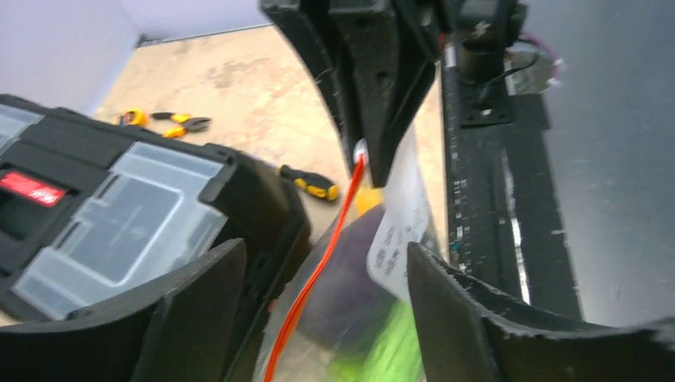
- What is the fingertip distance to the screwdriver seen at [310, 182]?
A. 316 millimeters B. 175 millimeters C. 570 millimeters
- A.
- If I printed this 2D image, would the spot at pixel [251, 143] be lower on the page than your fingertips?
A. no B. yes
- A.
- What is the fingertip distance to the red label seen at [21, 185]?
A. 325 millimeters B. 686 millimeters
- A.
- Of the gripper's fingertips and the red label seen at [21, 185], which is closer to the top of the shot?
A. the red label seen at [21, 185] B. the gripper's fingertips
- A.
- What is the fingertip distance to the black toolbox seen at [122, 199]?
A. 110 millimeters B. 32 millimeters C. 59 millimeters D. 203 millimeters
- D.
